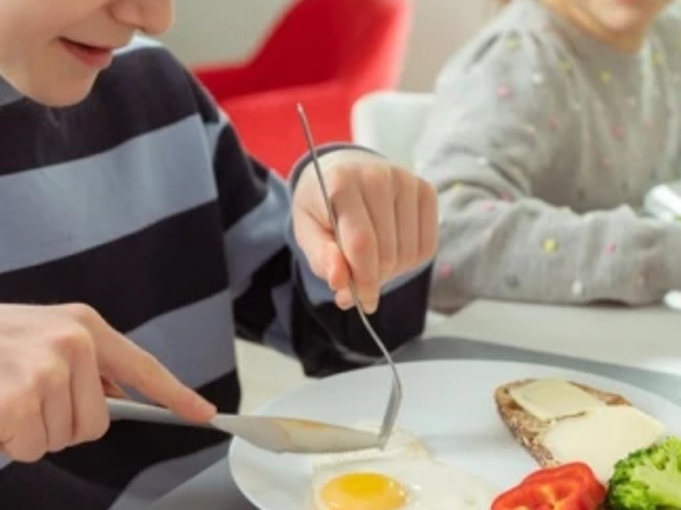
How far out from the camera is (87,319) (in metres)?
0.78

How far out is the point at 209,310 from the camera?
128 cm

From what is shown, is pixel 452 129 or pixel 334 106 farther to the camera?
pixel 334 106

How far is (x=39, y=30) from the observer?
954 mm

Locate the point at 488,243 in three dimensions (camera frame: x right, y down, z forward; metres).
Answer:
(0.15, -0.01, 1.29)

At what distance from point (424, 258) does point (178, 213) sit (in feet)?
0.88

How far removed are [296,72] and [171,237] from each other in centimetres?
275

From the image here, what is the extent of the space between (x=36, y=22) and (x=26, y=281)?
247 mm

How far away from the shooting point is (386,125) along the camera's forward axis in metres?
1.71

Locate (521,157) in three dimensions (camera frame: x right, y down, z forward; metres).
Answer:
(0.21, -0.11, 1.50)

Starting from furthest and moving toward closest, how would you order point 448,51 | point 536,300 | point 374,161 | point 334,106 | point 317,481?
point 448,51
point 334,106
point 536,300
point 374,161
point 317,481

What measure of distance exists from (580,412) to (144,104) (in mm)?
564

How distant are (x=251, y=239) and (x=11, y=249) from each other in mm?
279

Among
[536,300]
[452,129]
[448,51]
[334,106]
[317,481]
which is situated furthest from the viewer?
[448,51]

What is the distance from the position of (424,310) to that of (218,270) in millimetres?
215

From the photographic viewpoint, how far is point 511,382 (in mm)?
982

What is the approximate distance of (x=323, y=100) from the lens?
11.3 ft

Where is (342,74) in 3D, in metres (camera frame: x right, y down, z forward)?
(0.01, -0.52, 3.76)

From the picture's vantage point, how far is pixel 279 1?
474 cm

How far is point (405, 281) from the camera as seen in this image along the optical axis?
1.16m

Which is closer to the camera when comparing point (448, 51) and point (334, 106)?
point (334, 106)

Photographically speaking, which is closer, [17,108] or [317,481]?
[317,481]
